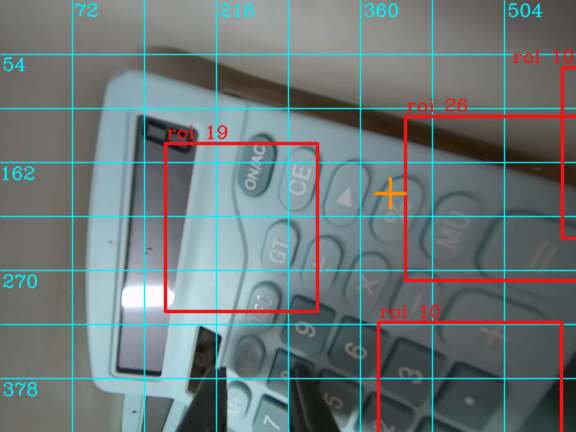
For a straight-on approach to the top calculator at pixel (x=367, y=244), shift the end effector 1 in right and 2 in up.
